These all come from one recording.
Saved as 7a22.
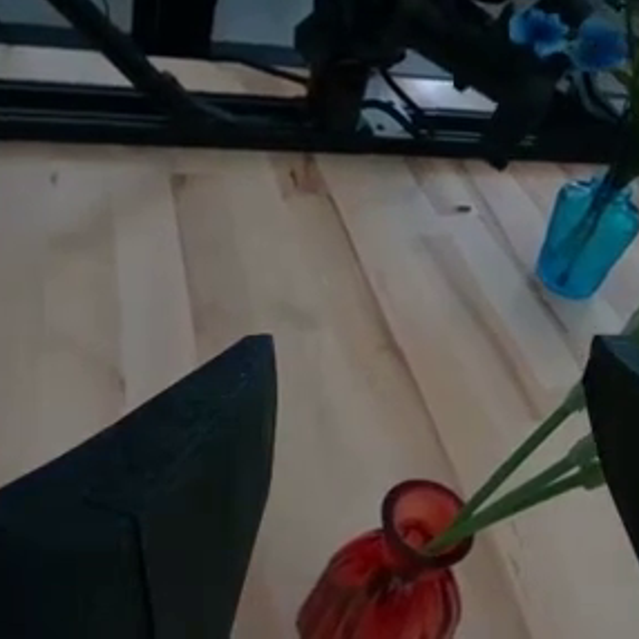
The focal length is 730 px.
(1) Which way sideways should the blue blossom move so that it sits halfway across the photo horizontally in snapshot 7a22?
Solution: left
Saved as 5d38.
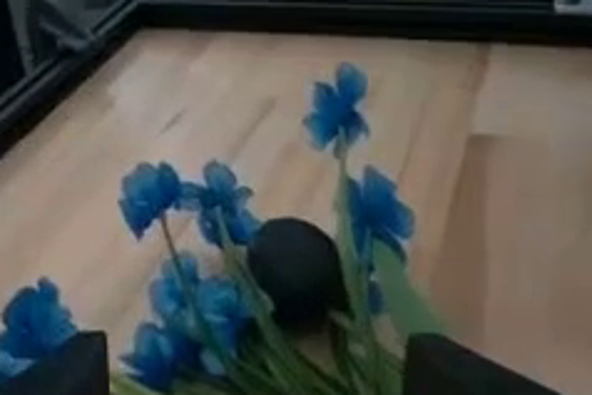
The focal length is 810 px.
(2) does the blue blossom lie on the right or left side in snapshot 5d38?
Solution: left
